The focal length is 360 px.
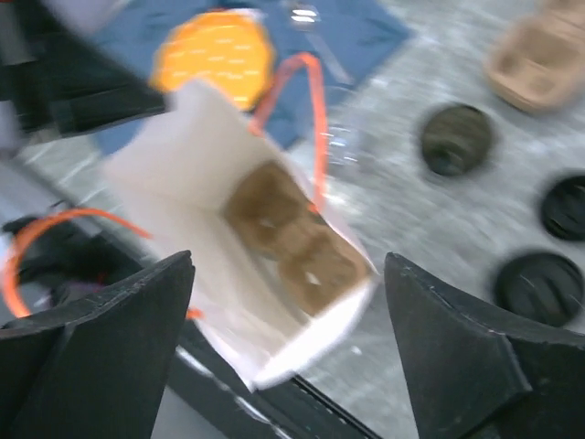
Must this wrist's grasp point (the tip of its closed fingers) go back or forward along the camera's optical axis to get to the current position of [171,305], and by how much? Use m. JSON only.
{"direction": "back", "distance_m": 0.022}

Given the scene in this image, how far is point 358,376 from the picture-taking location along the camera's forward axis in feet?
1.56

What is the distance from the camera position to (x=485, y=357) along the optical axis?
0.07m

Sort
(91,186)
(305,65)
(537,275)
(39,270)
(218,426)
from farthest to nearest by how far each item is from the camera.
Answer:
(91,186)
(305,65)
(218,426)
(39,270)
(537,275)

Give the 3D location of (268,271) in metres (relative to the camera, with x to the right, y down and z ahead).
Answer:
(-0.044, 0.076, 0.512)

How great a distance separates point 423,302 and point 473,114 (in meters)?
0.38

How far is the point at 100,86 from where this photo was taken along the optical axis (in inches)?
9.54

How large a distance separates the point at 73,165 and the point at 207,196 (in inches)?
13.41

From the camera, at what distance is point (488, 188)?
1.573 ft

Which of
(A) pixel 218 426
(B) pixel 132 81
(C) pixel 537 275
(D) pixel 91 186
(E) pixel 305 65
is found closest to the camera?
(B) pixel 132 81

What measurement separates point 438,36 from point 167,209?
0.46 metres

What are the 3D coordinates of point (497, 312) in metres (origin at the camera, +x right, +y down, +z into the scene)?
(0.048, 0.023, 0.086)

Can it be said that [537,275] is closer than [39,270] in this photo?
Yes

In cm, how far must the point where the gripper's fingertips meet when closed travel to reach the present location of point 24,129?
18.7

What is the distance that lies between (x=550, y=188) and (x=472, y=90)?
17.1 centimetres

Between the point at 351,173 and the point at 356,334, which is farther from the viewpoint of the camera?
the point at 351,173

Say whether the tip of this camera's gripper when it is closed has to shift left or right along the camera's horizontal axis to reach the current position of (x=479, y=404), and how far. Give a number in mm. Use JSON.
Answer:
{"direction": "right", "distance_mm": 41}

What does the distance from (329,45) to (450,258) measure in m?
0.36

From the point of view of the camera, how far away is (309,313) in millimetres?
482

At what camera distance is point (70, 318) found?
0.08m

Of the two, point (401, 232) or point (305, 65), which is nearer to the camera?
point (401, 232)

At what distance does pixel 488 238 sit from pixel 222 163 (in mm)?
353

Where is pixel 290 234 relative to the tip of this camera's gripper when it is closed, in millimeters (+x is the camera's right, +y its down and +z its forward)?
(-7, 5, 346)

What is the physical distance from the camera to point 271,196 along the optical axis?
1.653 feet

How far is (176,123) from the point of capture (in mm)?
317

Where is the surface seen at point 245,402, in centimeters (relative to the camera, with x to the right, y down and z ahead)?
(-7.5, 25.7, 49.6)

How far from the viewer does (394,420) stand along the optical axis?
1.503 feet
